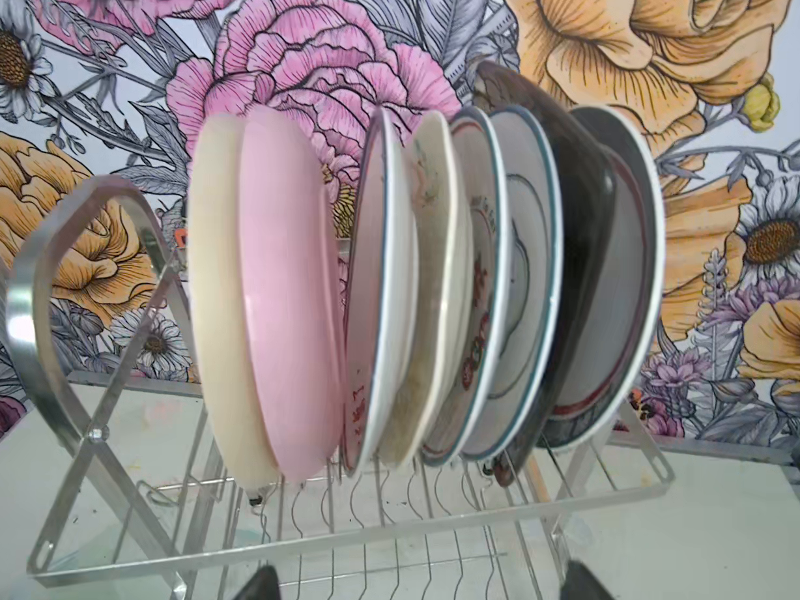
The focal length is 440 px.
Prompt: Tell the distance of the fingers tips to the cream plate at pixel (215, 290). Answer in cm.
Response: 12.8

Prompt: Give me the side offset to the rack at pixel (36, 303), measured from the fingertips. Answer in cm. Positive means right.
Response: -17.8

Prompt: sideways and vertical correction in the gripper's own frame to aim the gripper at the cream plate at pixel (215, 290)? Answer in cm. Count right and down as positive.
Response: (-7.7, -2.6)

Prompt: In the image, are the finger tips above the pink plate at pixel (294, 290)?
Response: nope

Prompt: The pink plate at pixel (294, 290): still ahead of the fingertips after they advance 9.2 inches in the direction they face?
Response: nope

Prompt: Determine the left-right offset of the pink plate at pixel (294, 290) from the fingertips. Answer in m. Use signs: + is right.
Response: -0.049

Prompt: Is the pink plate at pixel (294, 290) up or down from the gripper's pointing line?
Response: up

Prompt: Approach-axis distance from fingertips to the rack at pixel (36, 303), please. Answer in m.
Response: 0.131

